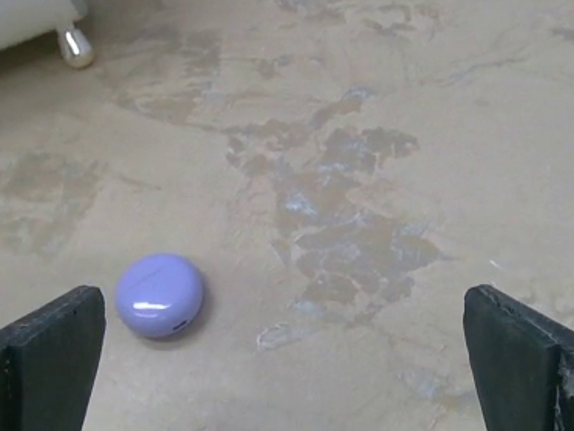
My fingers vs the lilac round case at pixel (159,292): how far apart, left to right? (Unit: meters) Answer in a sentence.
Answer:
The left/right gap between the gripper fingers and the lilac round case at pixel (159,292) measures 0.069 meters left.
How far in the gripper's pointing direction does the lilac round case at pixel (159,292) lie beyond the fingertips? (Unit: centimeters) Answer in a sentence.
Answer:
To be level with the lilac round case at pixel (159,292), the gripper must still advance 10.3 centimeters.
